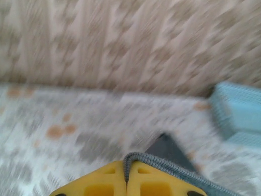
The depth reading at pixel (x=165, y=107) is sixty-eight centimetres.
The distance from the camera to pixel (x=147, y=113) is sixty-four centimetres.
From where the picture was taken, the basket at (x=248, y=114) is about seventy-five centimetres away.
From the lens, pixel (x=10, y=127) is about forty-eight centimetres away.
